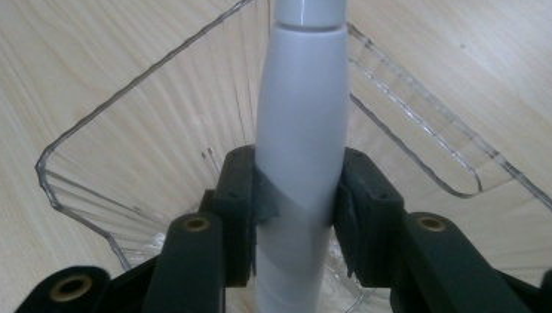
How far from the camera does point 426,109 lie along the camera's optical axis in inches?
8.32

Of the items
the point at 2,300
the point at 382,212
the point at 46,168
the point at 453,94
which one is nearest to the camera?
the point at 382,212

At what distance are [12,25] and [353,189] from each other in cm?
27.7

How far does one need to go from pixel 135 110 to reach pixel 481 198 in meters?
0.219

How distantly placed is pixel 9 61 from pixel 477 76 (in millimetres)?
322

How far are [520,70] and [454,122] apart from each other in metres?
0.064

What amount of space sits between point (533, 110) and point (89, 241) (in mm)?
284

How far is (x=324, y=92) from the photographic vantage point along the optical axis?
7.8 cm

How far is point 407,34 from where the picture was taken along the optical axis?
0.230 meters

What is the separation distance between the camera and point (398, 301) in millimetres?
72

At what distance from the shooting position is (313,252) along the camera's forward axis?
0.095 m

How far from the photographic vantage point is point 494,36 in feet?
0.756

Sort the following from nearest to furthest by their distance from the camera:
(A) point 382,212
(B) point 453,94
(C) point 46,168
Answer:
(A) point 382,212 → (C) point 46,168 → (B) point 453,94

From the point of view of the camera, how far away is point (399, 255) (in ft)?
0.239

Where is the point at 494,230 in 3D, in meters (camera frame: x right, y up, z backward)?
(0.123, -0.042, -0.187)

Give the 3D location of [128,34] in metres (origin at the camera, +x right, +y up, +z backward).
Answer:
(-0.106, 0.088, -0.225)

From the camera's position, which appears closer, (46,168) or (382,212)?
(382,212)

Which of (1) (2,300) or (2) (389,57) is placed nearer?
(1) (2,300)

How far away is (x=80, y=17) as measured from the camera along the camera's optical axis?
0.753 feet

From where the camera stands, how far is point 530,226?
0.188m

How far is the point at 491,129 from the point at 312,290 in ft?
0.562

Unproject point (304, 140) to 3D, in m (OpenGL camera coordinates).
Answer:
(0.007, 0.004, -0.081)

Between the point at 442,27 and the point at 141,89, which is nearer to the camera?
the point at 141,89
